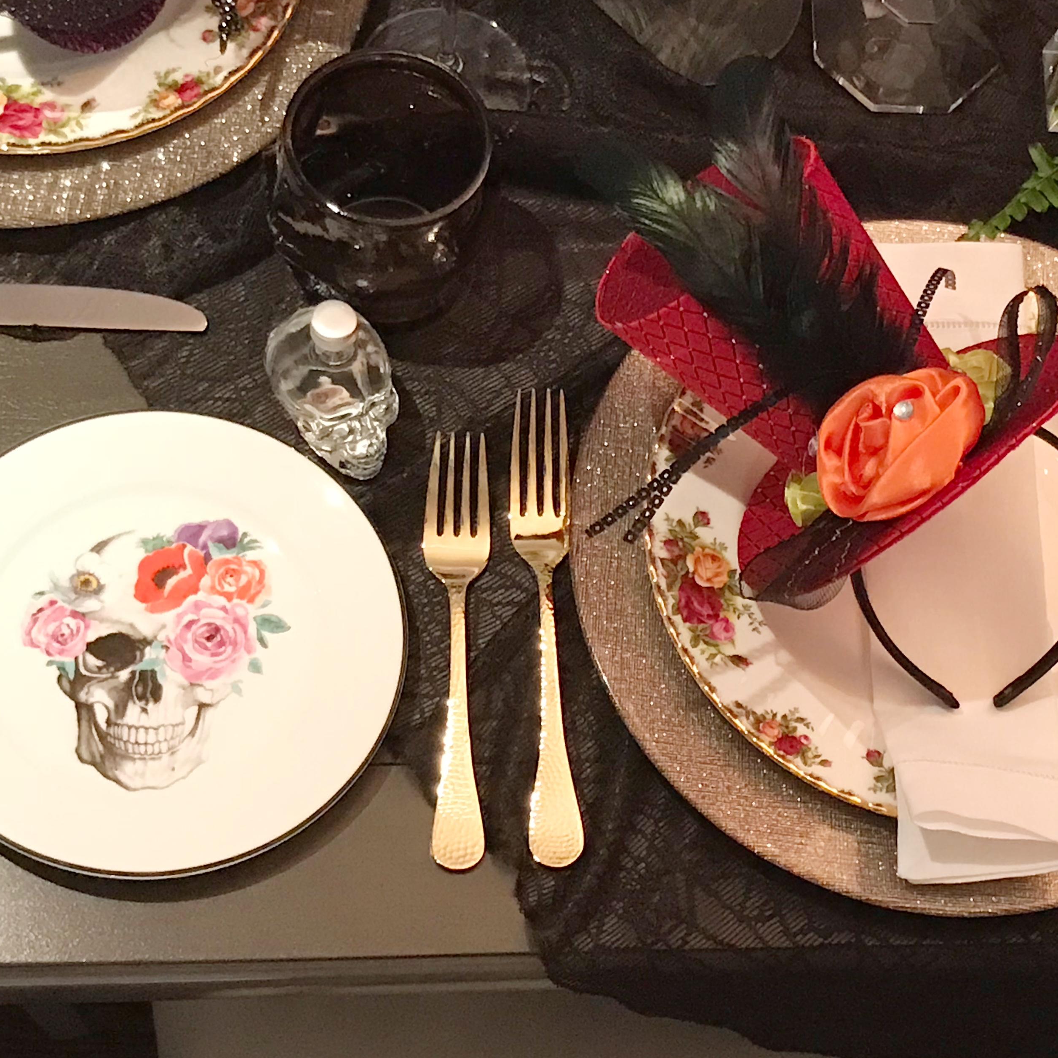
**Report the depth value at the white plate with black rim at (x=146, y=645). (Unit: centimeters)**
73.4 cm

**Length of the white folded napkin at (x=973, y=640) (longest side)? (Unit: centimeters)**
28.2 cm

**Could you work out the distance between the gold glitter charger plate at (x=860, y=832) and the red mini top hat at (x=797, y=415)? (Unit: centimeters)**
18.3 cm

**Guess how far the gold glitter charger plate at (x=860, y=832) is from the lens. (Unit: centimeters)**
73.1 cm

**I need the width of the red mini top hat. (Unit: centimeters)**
15.4 cm

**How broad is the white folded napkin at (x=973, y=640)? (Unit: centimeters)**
8.0 cm

